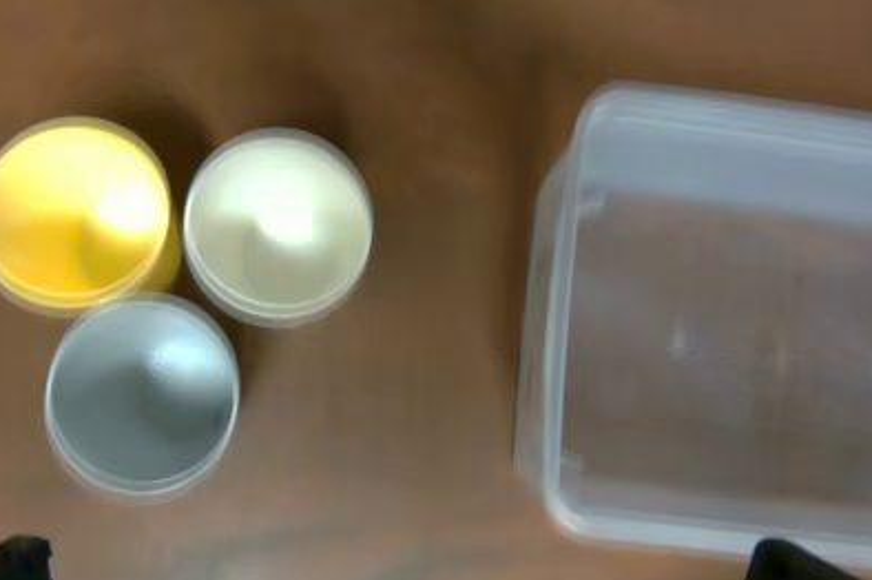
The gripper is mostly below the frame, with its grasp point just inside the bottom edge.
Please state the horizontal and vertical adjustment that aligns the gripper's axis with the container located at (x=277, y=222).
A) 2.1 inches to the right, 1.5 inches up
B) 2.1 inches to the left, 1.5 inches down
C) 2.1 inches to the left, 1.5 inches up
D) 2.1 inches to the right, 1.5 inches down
B
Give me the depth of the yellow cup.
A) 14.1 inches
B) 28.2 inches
A
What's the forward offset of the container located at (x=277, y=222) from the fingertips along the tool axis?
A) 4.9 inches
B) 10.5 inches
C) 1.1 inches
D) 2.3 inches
B
